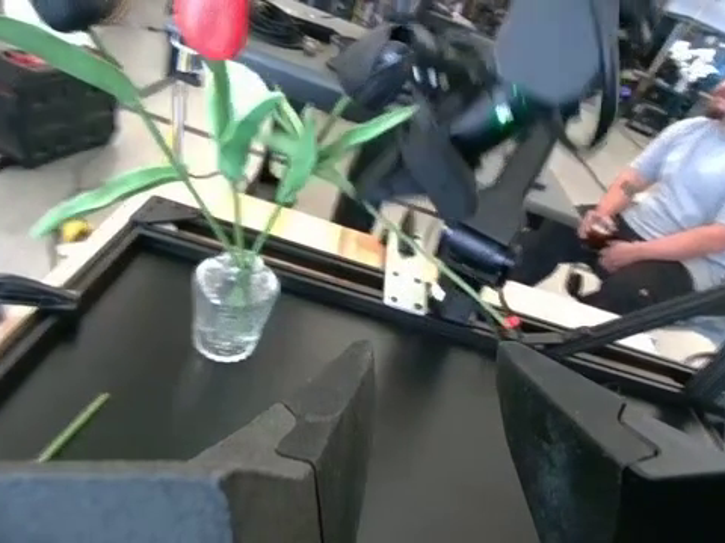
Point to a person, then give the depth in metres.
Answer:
[724,166], 1.420 metres

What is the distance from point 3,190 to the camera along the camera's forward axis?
1.822 metres

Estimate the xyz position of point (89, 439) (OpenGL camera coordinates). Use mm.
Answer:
(-195, -121, -361)

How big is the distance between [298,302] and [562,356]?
32.9cm

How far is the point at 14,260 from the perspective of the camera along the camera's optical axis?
158.1cm

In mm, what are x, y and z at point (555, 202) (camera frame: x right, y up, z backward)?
(367, 131, -909)

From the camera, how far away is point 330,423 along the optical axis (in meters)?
0.068

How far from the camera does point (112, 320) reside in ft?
1.486

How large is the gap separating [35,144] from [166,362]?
1939 millimetres

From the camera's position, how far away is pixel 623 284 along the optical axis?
58.04 inches

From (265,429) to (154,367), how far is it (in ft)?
1.313

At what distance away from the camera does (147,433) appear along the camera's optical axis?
0.377 m

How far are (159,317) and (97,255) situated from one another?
0.298 feet

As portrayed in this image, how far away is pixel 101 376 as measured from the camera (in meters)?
0.405

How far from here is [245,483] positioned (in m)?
0.037

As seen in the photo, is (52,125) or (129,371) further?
(52,125)

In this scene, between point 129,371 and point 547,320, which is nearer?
point 129,371

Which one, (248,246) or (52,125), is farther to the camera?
(52,125)
